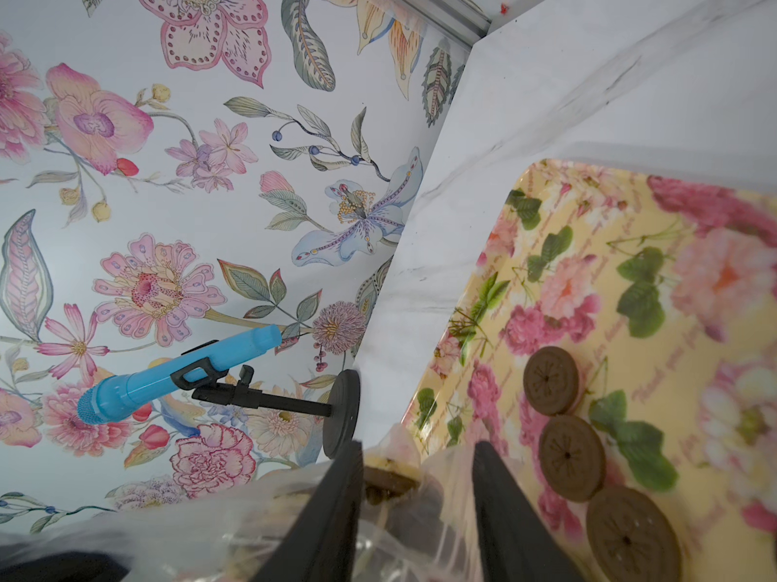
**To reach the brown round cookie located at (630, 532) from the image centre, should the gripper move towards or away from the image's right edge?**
towards

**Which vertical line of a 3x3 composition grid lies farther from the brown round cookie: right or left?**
left

